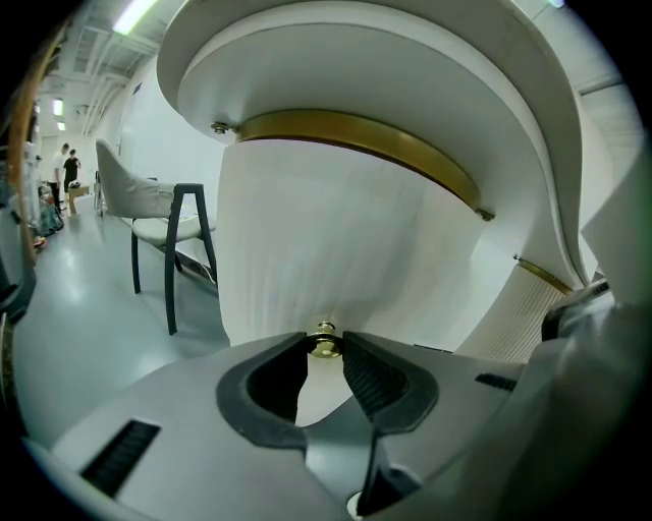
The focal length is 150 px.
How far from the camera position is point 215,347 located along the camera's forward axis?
1.799 ft

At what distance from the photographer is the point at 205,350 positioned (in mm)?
513

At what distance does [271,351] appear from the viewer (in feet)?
0.254

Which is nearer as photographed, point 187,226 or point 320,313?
point 320,313

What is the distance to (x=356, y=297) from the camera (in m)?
0.106

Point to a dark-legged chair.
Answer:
[168, 238]

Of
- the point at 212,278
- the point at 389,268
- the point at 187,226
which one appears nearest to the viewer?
the point at 389,268

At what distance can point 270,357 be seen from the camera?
0.232 feet

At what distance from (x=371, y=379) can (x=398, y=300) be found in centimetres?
5.9

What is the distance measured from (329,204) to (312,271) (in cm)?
4.7

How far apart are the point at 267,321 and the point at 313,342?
0.154 feet

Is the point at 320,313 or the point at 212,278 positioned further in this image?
the point at 212,278

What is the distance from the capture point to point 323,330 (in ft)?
0.360

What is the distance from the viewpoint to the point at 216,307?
0.749m

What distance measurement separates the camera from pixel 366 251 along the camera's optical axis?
0.320 ft

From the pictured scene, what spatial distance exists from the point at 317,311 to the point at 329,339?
2.2 cm

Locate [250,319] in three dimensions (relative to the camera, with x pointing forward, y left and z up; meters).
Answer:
(0.132, 0.070, -0.058)

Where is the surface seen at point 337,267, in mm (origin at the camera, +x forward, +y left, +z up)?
(103, -9, -6)
